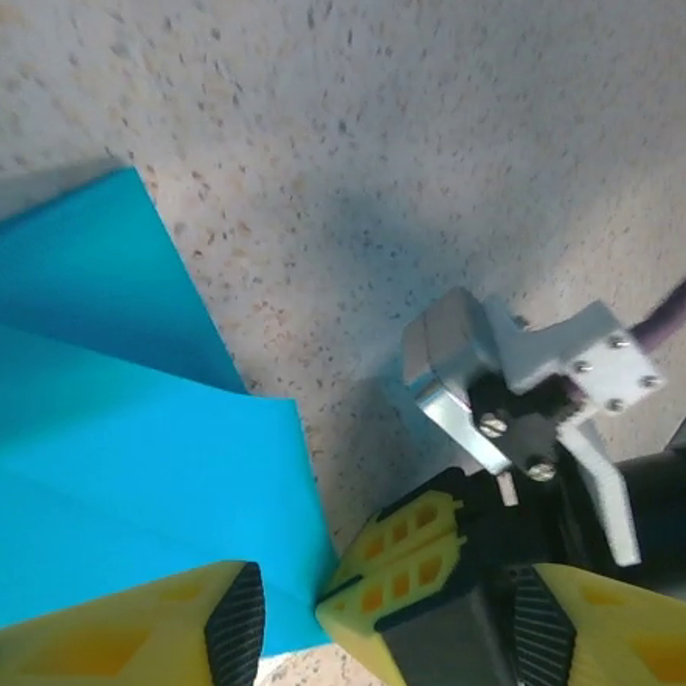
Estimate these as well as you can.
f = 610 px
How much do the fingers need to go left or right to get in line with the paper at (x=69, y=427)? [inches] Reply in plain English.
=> To line the gripper up with the paper at (x=69, y=427), it needs to move 2.9 inches left.
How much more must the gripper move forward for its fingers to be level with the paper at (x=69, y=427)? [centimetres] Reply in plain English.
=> Along where the gripper points, the separation between its tips and the paper at (x=69, y=427) is 4.6 centimetres.
